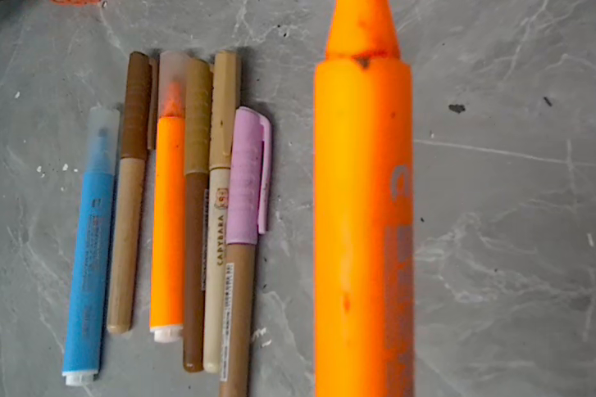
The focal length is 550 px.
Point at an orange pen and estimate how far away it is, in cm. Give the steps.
Position in the image: (360, 78)
Opposite edges: (315, 265), (413, 264)
Span in the image = √((413 − 315)² + (265 − 264)²) = 98 px
Real span ≈ 1.3 cm
Depth = focal length × real span ÷ span in the image = 550 × 1.3 ÷ 98 = 7.3 cm
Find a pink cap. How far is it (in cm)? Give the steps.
Position in the image: (251, 129)
Opposite edges: (246, 244), (254, 110)
Span in the image = √((254 − 246)² + (244 − 110)²) = 134 px
Real span ≈ 5.5 cm
Depth = focal length × real span ÷ span in the image = 550 × 5.5 ÷ 134 = 22.6 cm
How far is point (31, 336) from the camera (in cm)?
30.0
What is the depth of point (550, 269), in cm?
17.6
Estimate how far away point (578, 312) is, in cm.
16.9
